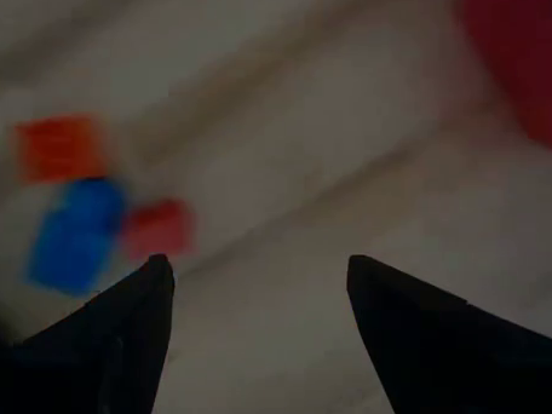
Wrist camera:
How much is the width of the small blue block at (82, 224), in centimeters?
3.7
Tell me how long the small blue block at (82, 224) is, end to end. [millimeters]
60
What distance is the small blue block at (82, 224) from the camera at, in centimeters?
19.5
